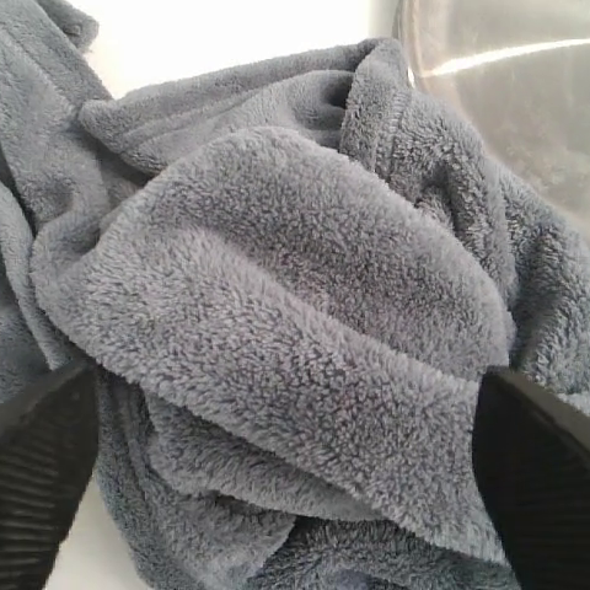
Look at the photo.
Q: Robot, is the towel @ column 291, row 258 under 0.05 meters from your finger tips?
1) Yes 2) No
A: 2)
